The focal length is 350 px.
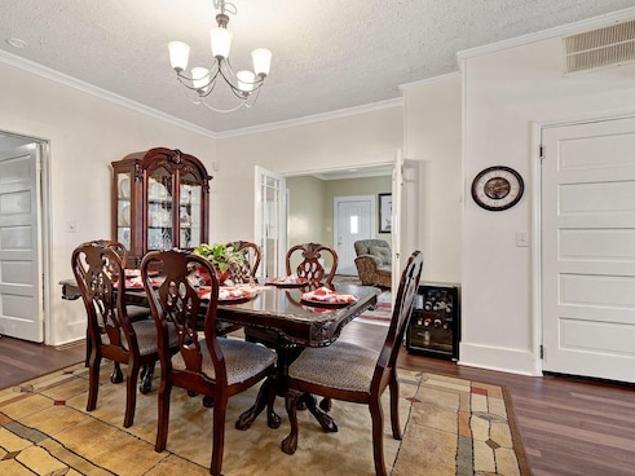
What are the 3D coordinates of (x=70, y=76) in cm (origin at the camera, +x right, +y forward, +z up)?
(-242, 318, 158)

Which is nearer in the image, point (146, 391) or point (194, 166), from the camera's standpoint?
point (146, 391)

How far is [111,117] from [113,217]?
44.3 inches

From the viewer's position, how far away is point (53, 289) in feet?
10.4

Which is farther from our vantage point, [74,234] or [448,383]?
[74,234]

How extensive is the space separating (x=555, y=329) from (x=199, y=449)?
2.69 m

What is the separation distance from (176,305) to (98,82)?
2.98 m

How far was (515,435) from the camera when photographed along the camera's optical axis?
2.02 metres

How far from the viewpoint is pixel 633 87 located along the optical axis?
262 cm

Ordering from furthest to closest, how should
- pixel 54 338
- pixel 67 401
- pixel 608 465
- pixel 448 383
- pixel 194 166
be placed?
pixel 194 166, pixel 54 338, pixel 448 383, pixel 67 401, pixel 608 465

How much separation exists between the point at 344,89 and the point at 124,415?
345cm

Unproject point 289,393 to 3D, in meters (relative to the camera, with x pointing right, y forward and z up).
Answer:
(-0.15, 1.74, -0.77)

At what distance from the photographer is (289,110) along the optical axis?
4.30 metres

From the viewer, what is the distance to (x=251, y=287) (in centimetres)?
233

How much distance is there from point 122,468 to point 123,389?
87cm

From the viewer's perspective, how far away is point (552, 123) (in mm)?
2821

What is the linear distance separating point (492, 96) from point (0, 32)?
3894 millimetres

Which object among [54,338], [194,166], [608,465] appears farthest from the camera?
[194,166]

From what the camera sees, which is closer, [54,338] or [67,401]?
[67,401]

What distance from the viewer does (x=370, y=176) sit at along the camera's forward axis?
8555 mm

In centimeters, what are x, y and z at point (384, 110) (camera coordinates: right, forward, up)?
(77, 414, 150)

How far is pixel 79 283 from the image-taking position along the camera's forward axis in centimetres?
199

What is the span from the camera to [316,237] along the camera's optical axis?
28.6ft
